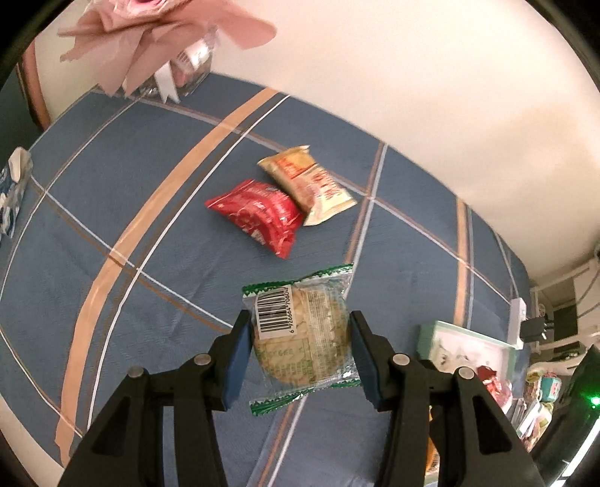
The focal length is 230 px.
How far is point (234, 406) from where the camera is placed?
17.8 centimetres

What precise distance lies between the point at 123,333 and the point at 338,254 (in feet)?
0.82

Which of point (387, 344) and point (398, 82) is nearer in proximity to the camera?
point (387, 344)

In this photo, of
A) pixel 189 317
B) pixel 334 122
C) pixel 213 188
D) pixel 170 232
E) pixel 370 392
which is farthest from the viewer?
pixel 334 122

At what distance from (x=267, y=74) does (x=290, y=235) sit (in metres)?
0.33

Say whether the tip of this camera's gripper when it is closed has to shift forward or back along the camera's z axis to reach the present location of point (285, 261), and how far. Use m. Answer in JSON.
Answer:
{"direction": "forward", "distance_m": 0.110}

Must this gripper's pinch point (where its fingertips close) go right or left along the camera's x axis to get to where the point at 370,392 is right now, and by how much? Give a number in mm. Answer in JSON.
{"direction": "right", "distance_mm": 28}

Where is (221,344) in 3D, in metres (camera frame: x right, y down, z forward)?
(-0.032, 0.036, 0.088)

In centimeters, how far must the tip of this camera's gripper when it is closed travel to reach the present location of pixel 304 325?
1.9

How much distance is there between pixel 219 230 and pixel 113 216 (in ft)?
0.45

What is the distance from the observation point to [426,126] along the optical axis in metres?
0.31

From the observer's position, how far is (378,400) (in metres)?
0.07

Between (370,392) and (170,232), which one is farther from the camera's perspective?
(170,232)

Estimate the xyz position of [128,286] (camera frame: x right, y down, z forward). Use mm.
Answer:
(-171, 29, 183)

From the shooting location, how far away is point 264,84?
0.34 meters

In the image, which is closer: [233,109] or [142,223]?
[142,223]

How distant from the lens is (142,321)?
0.18 m

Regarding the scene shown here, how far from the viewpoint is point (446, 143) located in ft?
1.05

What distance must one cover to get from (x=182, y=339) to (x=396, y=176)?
15.01 inches

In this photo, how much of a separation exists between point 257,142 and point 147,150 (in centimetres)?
15.4

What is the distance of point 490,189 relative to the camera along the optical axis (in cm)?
34.6

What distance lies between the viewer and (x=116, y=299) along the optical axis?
0.17m

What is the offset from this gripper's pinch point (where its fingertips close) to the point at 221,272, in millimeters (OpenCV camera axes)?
(-76, -20, 88)

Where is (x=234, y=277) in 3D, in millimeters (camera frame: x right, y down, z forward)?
(-63, 19, 221)

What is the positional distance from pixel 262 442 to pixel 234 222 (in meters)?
0.23

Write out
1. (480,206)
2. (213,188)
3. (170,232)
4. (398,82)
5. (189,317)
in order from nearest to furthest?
(189,317) → (170,232) → (213,188) → (398,82) → (480,206)

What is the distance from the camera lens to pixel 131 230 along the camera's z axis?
0.20 meters
